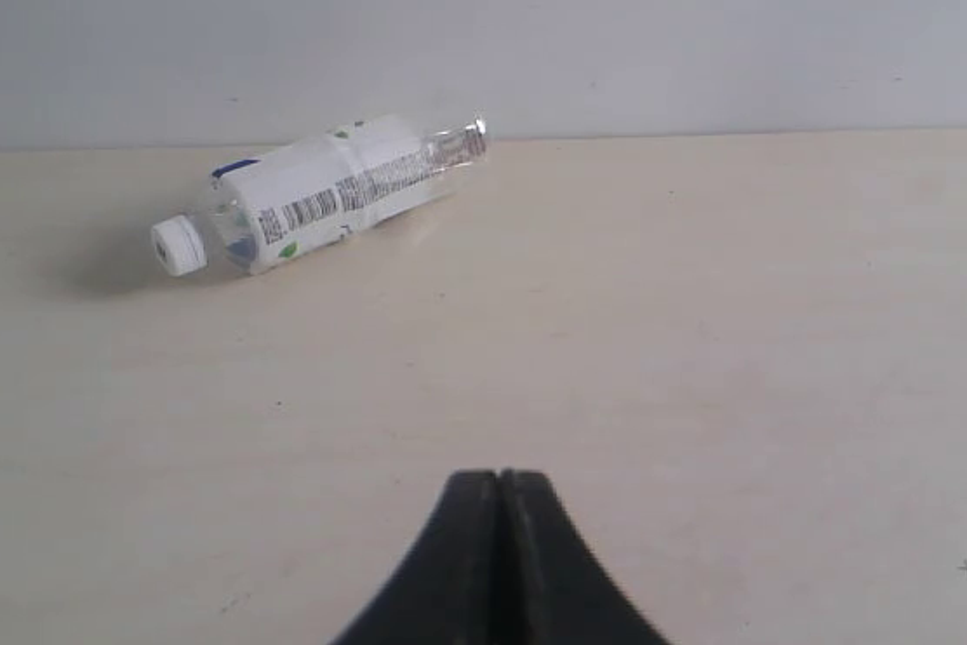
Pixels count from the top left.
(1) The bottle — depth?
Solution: 0.467 m
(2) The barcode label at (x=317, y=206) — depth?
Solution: 0.481 m
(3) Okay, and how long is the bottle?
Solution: 0.211 m
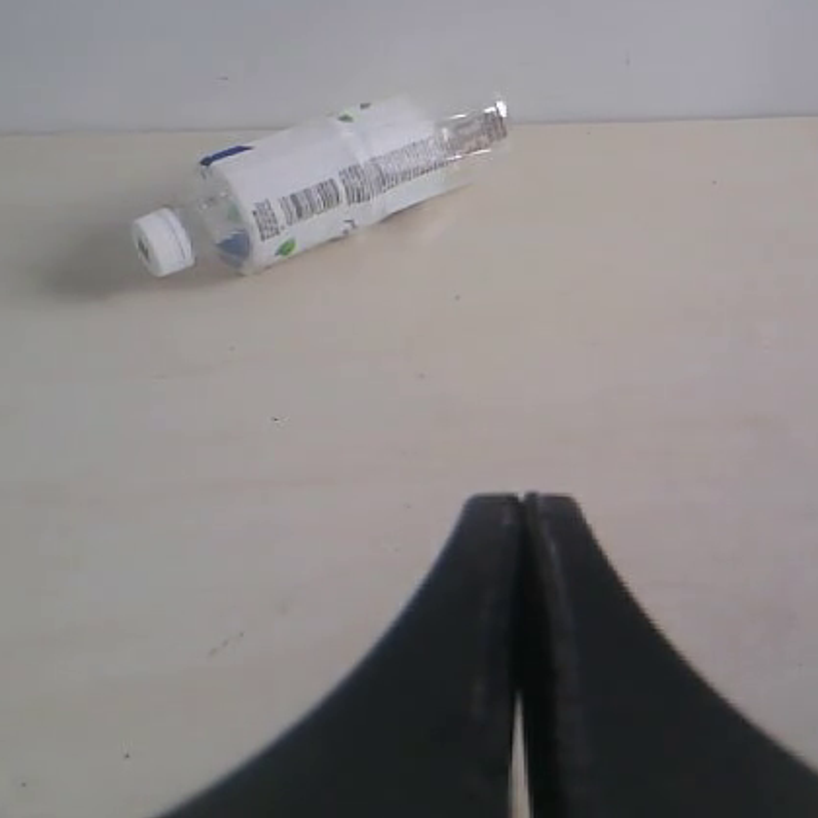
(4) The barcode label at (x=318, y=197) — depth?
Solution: 0.480 m
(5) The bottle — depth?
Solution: 0.467 m
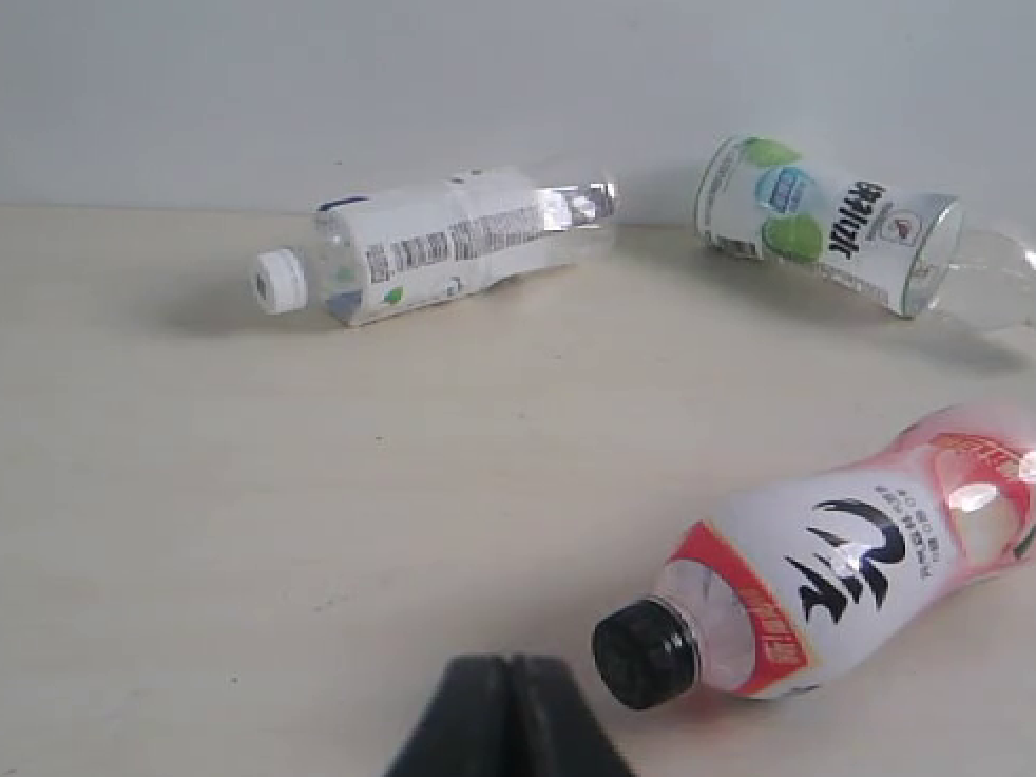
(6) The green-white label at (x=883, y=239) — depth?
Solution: 0.572 m
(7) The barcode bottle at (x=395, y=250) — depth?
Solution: 0.520 m
